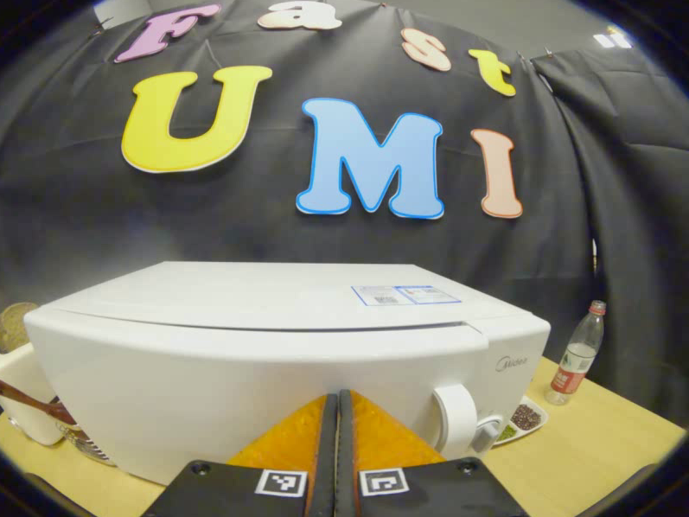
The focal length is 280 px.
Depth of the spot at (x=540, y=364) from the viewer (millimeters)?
about 513 millimeters

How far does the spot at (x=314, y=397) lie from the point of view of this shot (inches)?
about 5.3 inches

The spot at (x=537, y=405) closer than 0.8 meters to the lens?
yep

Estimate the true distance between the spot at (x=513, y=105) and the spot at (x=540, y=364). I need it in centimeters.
about 97.2 centimeters

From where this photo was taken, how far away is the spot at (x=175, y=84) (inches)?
about 17.4 inches

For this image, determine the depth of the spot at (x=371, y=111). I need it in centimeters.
about 58.7 centimeters

